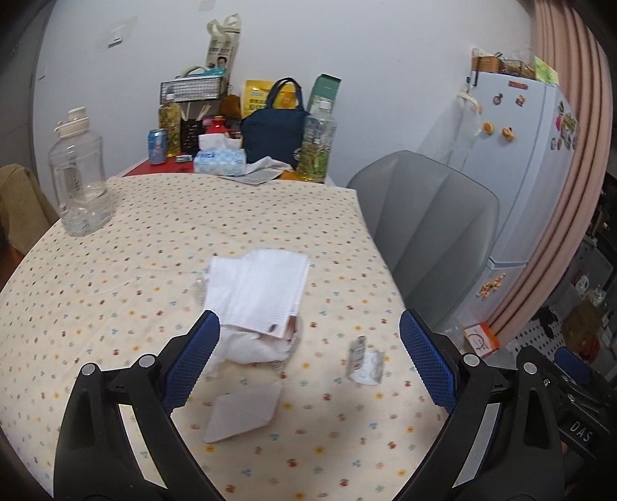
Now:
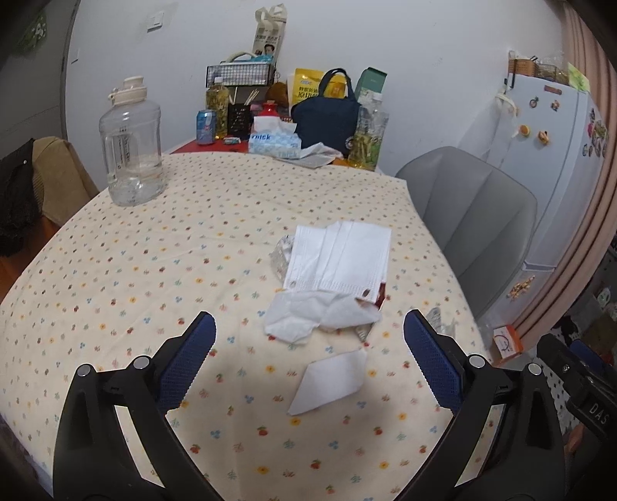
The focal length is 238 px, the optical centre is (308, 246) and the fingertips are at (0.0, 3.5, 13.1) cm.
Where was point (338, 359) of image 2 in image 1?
[247, 393]
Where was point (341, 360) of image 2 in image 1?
[250, 393]
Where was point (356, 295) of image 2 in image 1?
[262, 330]
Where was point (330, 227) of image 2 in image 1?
[246, 256]
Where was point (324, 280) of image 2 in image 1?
[234, 314]
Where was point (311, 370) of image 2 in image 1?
[220, 402]
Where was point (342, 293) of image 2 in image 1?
[249, 328]
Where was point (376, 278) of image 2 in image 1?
[285, 311]
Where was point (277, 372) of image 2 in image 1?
[194, 402]
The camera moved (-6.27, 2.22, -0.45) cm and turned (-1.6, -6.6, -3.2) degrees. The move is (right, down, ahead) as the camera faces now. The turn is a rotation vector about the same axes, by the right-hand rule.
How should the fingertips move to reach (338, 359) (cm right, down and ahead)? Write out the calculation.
Match in image 1: (247, 393)
Lens distortion: too large to triangulate
Estimated depth ≈ 18.0 cm
Right of the camera ≈ 2.5 cm
Down from the camera ≈ 9.3 cm
Offset = (right, down, depth) − fingertips = (2.5, 9.3, 18.0) − (0.0, 3.5, 13.1) = (2.5, 5.8, 4.9) cm
Would closing now pinch that exact spot? no
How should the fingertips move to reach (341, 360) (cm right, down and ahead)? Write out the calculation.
Match in image 1: (250, 393)
Lens distortion: too large to triangulate
Estimated depth ≈ 18.0 cm
Right of the camera ≈ 2.7 cm
Down from the camera ≈ 9.4 cm
Offset = (right, down, depth) − fingertips = (2.7, 9.4, 18.0) − (0.0, 3.5, 13.1) = (2.7, 5.9, 4.9) cm
Would closing now pinch that exact spot? no
